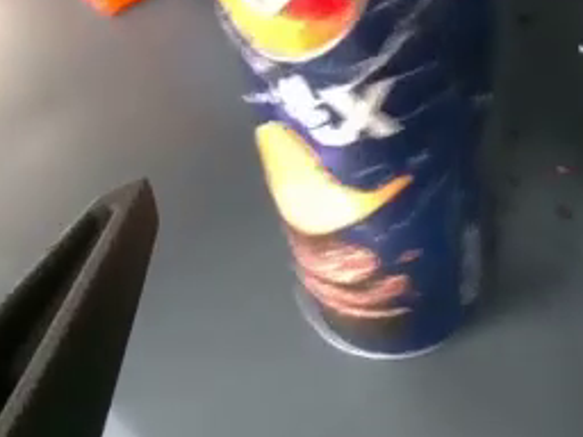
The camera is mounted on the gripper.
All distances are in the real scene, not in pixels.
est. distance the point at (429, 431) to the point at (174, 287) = 12.0cm
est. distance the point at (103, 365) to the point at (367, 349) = 16.2cm
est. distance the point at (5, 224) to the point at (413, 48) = 24.8cm
